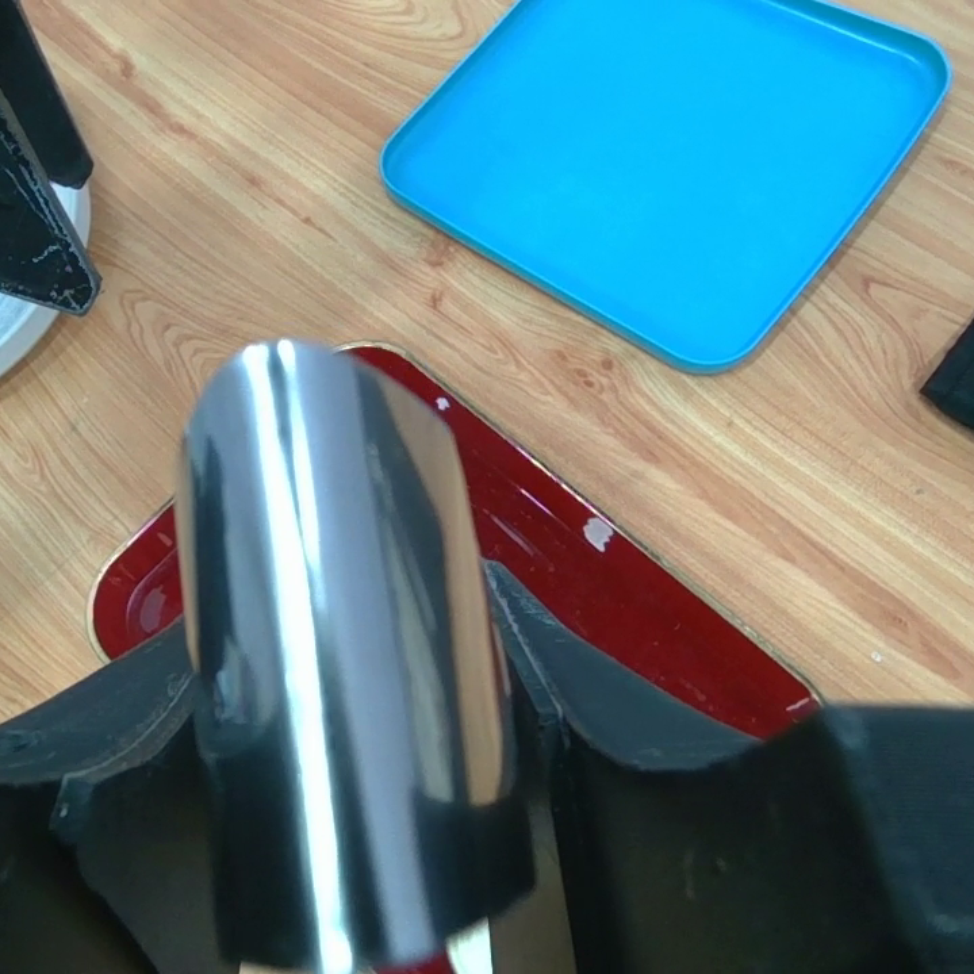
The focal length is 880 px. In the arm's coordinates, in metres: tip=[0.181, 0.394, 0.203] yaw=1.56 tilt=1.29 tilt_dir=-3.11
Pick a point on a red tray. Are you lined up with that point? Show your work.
Red tray: at (598, 579)
Going straight down, the gripper lands at: (455, 725)
Error right in the picture ≈ 0.056 m
Error up in the picture ≈ 0.050 m
Picture right, in the arm's axes = (cos(yaw), sin(yaw)) = (cos(1.56), sin(1.56)) = (0.011, 1.000)
Picture up, in the arm's axes = (-sin(yaw), cos(yaw)) = (-1.000, 0.011)
Move = error right × picture right + error up × picture up = 0.056 × (0.011, 1.000) + 0.050 × (-1.000, 0.011) = (-0.049, 0.057) m
Target = tip + move = (0.181, 0.394) + (-0.049, 0.057) = (0.132, 0.451) m
Distance to move = √((-0.049)² + 0.057²) = 0.075 m
Lined up (within 0.02 m)? 0.075 ≥ 0.02, so no
